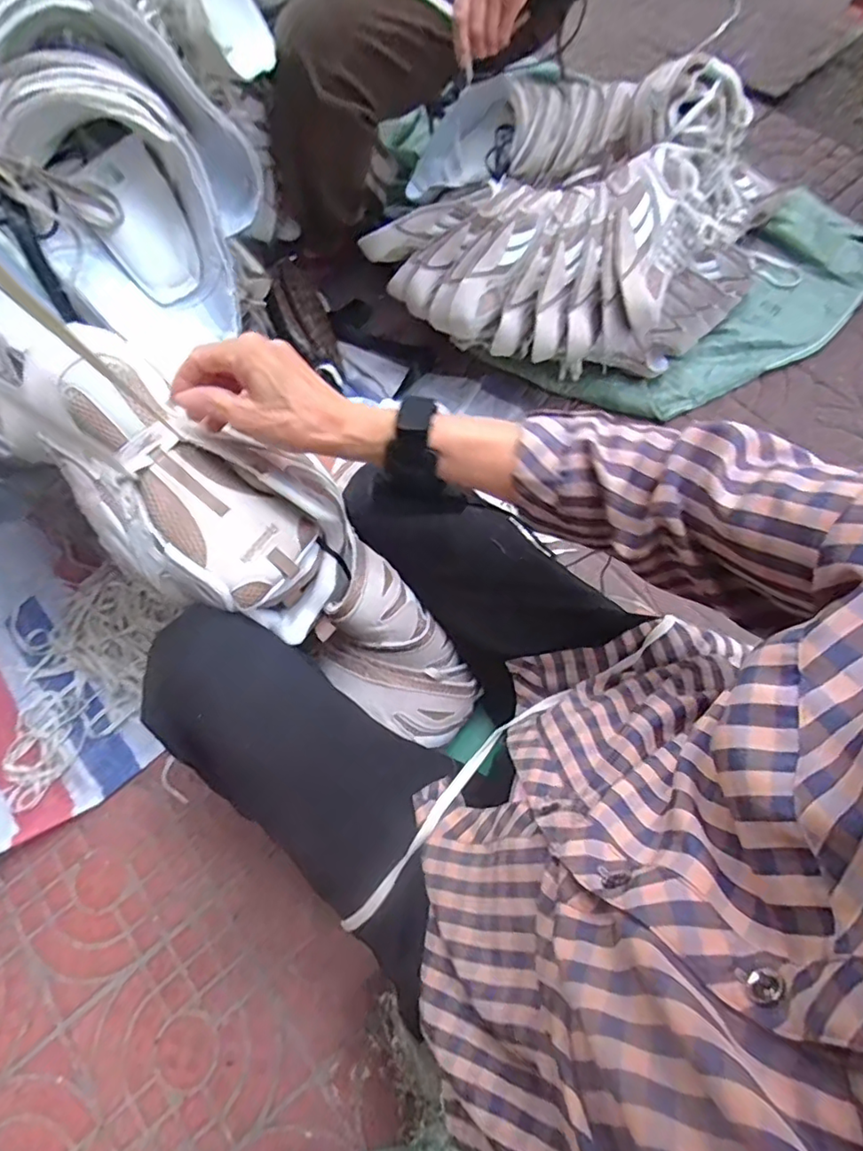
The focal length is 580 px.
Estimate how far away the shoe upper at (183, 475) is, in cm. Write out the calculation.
Edge pixels: (22, 382), (348, 586)
True size ≈ 28.5 cm
Size in pixels = √((348 − 22)² + (586 − 382)²) = 385 px
Depth = focal length × true size ÷ size in pixels = 580 × 28.5 ÷ 385 = 42.9 cm
